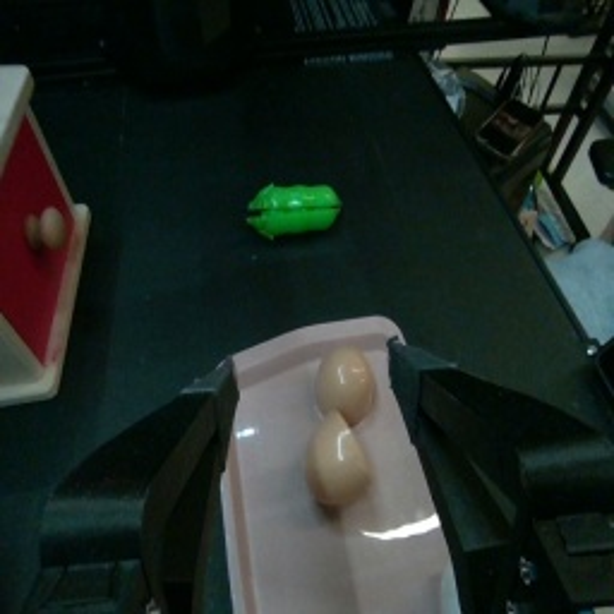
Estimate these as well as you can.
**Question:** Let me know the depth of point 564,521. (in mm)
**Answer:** It's 73 mm away.

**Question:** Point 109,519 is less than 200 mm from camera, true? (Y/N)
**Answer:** Y

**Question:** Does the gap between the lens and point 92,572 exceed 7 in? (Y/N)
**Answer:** N

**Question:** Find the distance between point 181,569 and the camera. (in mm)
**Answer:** Somewhere near 100 mm.

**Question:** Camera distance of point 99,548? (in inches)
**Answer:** Around 2.7 in.

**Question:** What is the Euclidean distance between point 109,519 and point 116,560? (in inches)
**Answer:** Roughly 0.2 in.

